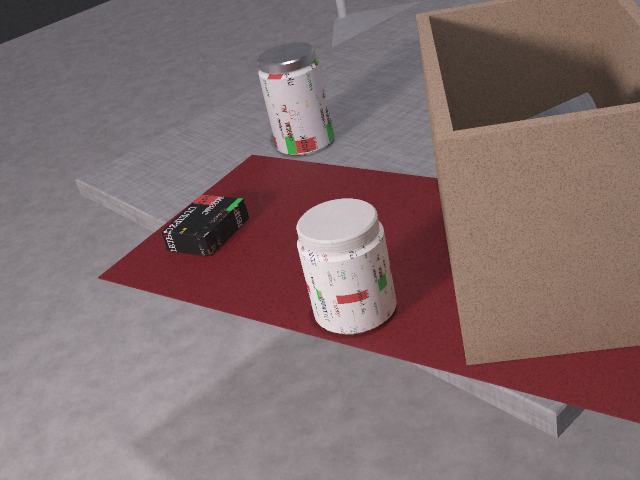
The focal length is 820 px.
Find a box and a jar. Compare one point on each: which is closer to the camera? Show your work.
Box: pixel (205, 225), depth ≈ 96.2 cm
Jar: pixel (295, 98), depth ≈ 108.6 cm
Comparison: 96.2 < 108.6
Closer: box
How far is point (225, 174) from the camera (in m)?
1.135
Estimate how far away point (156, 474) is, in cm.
175.1
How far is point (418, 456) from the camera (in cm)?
165.4
